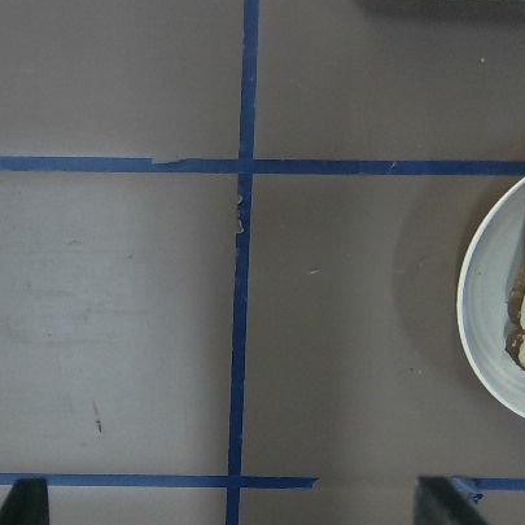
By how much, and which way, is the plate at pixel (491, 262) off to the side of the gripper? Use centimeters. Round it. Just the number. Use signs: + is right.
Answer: +20
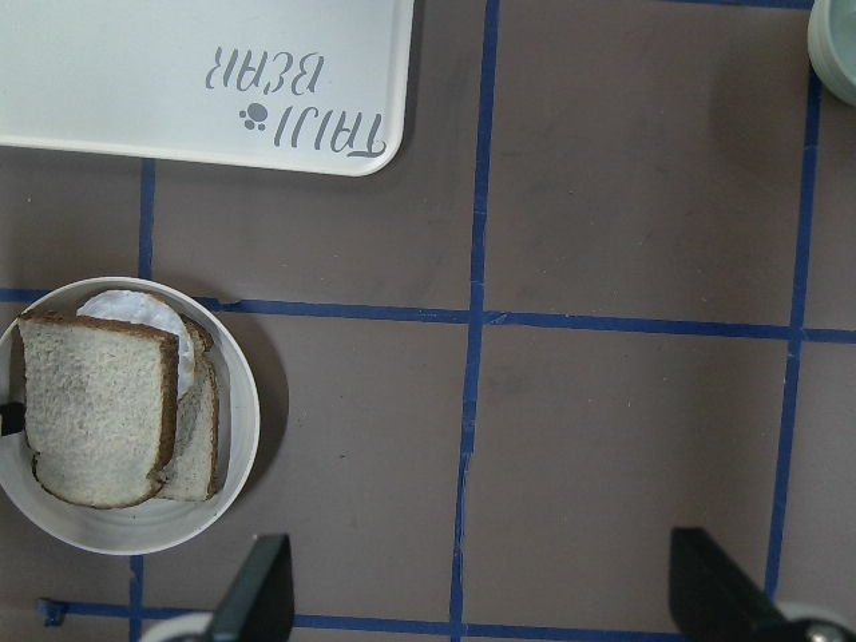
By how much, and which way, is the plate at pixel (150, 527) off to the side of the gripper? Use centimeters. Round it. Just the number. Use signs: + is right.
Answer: -22
